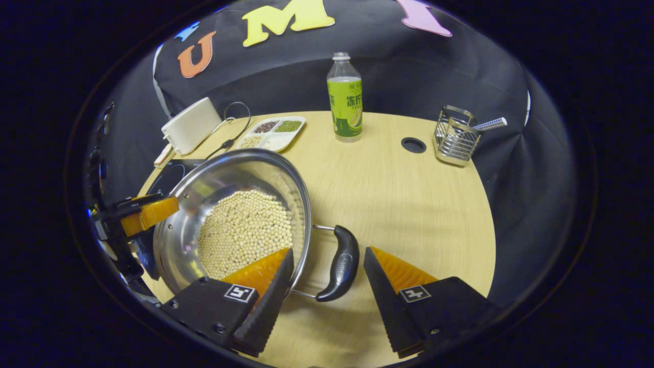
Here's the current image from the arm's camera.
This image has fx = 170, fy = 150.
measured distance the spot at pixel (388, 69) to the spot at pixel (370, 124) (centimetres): 26
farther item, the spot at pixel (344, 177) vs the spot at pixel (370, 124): spot at pixel (370, 124)
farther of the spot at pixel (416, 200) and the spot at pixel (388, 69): spot at pixel (388, 69)
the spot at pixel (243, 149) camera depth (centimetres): 23
